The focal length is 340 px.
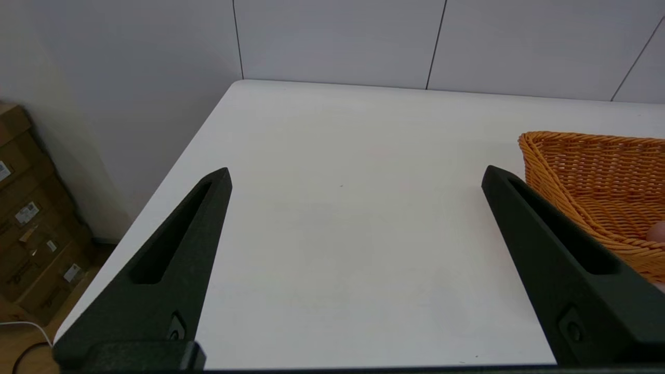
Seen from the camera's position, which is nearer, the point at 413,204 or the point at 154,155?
the point at 413,204

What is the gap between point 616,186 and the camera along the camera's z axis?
17.59 inches

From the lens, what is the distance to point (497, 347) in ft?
0.981

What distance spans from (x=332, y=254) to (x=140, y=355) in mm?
310

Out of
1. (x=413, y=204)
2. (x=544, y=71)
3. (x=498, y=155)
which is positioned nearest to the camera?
(x=413, y=204)

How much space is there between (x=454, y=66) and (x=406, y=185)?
337 mm

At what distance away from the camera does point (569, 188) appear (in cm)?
44.9

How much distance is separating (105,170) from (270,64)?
52.5 centimetres

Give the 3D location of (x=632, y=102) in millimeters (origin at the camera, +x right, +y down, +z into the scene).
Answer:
(627, -190, 707)

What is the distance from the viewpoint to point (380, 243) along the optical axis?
0.379m

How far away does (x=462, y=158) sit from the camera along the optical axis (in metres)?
0.520

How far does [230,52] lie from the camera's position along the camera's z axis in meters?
0.634

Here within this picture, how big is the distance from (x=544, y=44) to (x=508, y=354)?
0.584 metres

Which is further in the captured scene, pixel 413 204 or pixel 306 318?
pixel 413 204

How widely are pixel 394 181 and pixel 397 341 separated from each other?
0.738 ft

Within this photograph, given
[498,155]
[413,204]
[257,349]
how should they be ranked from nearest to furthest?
[257,349]
[413,204]
[498,155]

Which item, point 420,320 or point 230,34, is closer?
point 420,320

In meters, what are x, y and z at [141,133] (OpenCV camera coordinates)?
(-0.445, -0.131, 0.754)

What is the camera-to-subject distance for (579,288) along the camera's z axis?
75 millimetres

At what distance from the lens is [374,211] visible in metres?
0.416

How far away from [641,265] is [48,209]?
46.17 inches

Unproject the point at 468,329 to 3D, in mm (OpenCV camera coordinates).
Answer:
(122, 128, 310)

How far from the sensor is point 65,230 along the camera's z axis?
93.4cm
